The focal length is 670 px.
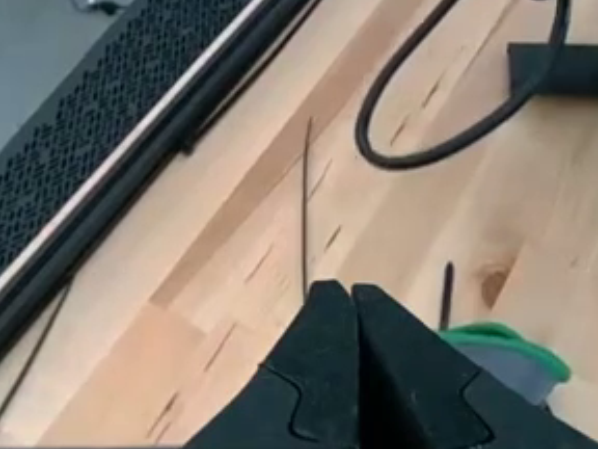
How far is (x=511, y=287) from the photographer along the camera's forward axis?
379 millimetres

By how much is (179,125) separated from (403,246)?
17.4 centimetres

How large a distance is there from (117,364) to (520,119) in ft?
0.97

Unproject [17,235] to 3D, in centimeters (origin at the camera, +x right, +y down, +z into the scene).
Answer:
(-32.1, 1.3, 76.4)

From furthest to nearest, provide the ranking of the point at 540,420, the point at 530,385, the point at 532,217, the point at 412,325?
the point at 532,217
the point at 530,385
the point at 412,325
the point at 540,420

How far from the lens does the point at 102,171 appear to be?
1.465 ft

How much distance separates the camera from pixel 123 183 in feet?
1.43

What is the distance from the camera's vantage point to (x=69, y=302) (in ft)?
1.33

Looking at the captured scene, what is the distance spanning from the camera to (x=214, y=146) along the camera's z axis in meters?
0.46

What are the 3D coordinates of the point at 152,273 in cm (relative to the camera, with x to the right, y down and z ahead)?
(-8.9, 2.9, 41.0)

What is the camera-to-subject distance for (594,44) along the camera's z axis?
0.46m

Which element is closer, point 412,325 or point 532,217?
point 412,325

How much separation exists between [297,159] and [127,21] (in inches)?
24.41

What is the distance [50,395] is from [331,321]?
329 mm

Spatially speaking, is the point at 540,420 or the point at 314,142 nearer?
the point at 540,420

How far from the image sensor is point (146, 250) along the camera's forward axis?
42.0cm

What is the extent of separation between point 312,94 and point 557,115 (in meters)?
0.17

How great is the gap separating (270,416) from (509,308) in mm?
331

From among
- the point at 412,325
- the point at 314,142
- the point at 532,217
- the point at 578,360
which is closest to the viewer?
the point at 412,325

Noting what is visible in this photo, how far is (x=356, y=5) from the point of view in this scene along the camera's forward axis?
1.714 ft

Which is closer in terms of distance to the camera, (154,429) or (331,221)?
(154,429)

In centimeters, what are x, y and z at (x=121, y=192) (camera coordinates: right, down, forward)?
(-11.5, -2.1, 43.5)

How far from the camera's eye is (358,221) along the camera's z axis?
41.5cm
